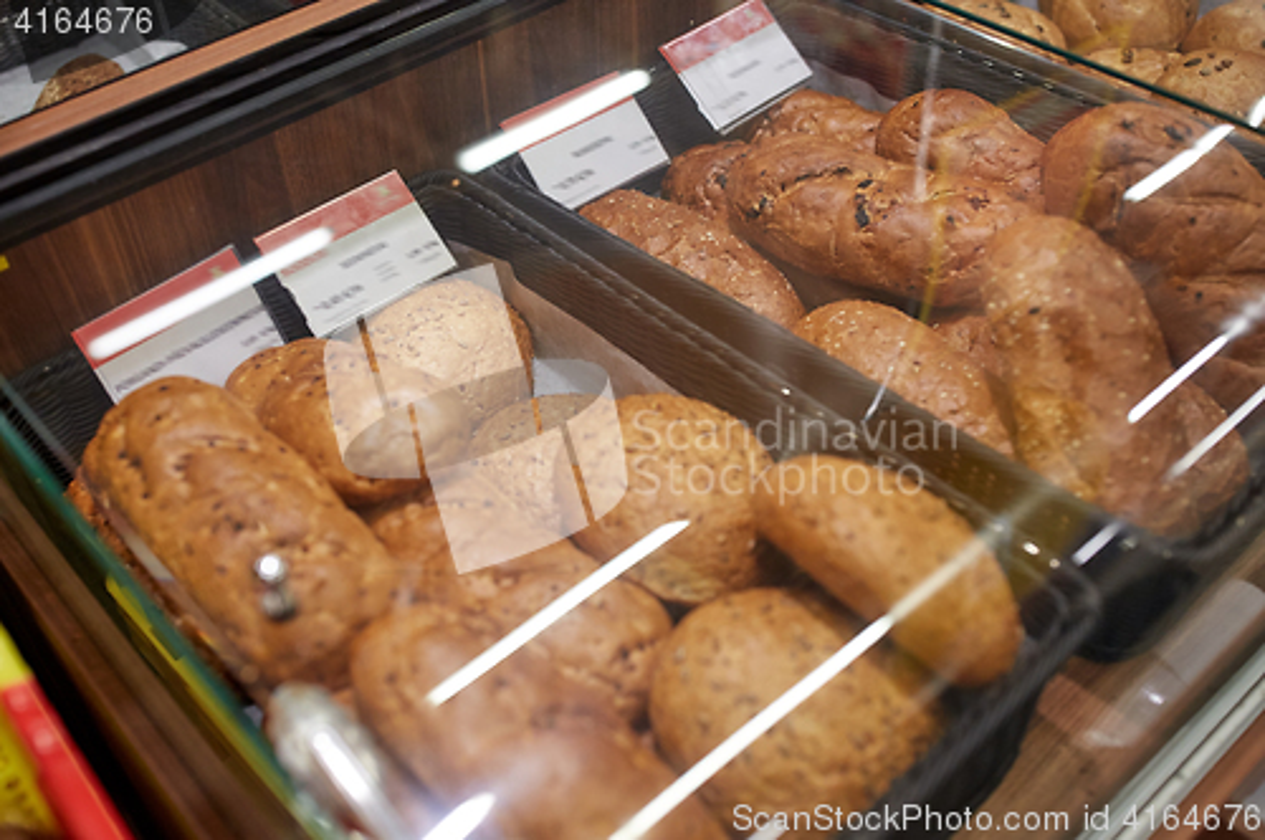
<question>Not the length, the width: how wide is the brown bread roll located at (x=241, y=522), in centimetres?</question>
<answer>6.5 centimetres</answer>
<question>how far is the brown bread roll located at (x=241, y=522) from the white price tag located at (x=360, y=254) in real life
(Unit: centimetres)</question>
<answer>19.9 centimetres</answer>
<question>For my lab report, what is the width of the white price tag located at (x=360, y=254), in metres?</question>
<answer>0.079 metres</answer>
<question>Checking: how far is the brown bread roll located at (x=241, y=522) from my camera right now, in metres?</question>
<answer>0.414 metres</answer>
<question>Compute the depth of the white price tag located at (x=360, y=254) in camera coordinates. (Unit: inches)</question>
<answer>22.5 inches</answer>
